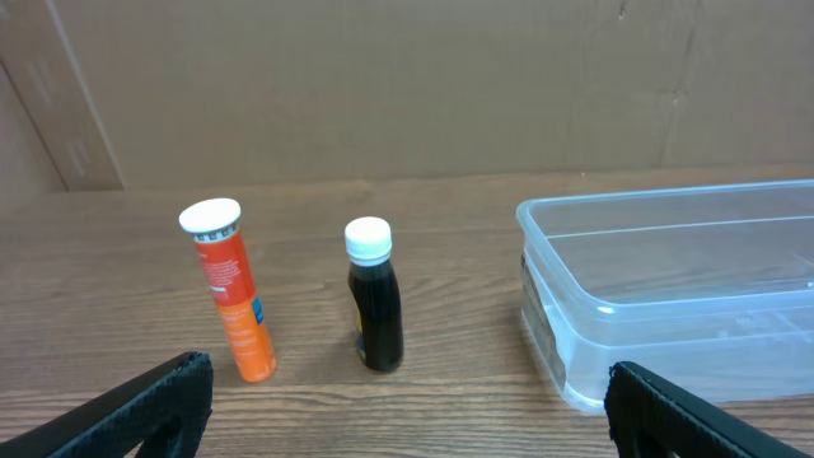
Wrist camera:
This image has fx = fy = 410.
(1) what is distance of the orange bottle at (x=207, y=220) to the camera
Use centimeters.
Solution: The depth is 23.8cm.
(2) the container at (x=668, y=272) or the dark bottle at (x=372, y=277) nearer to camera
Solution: The dark bottle is nearer.
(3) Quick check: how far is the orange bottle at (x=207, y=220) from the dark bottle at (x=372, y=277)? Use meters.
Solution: Somewhere around 0.104m.
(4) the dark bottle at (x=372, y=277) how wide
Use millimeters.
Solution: Somewhere near 30mm.
